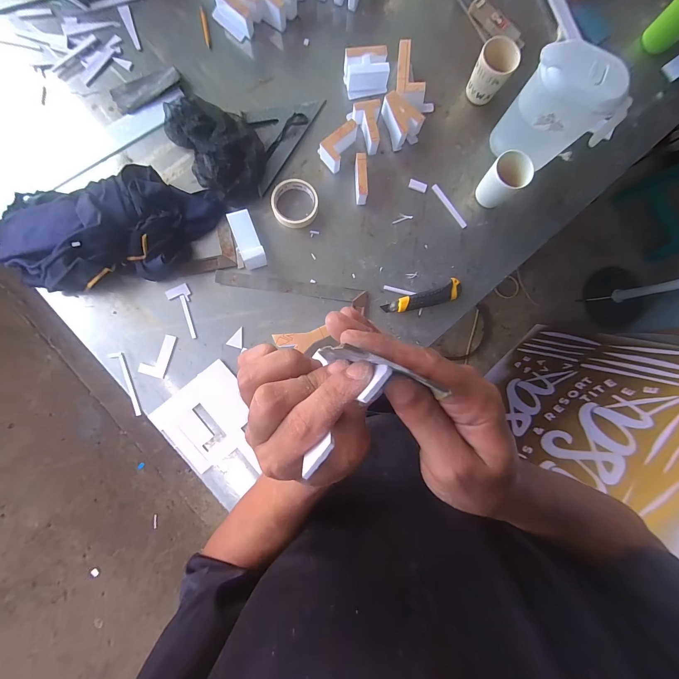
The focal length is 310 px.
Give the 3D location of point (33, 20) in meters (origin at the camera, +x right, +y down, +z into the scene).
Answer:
(-0.613, -0.640, 0.620)

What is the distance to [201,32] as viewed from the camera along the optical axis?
645mm

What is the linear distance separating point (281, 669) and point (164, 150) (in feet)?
2.587

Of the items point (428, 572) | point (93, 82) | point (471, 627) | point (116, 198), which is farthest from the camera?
point (93, 82)

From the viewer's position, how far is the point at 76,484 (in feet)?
4.310

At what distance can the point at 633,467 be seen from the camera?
0.849m

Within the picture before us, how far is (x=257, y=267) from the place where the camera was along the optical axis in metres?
0.616

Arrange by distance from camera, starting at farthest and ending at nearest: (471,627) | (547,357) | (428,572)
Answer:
(547,357) > (428,572) > (471,627)

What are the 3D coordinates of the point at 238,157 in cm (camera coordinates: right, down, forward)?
(-19.0, -34.2, 58.0)

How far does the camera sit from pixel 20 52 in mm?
613

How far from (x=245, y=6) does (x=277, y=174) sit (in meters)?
0.324

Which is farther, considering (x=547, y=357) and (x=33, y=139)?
(x=547, y=357)

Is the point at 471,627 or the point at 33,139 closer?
the point at 471,627

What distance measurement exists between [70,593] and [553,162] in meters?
2.300

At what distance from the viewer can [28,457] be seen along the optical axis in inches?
49.27

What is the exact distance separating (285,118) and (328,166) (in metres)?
0.133

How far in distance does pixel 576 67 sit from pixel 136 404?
3.111 feet

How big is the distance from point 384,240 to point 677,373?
38.13 inches

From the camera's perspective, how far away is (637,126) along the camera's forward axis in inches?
27.98

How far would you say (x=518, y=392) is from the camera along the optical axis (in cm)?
123.8

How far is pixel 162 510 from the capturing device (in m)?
1.331

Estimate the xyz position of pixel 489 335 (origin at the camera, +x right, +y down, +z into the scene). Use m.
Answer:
(0.708, -0.017, 1.458)
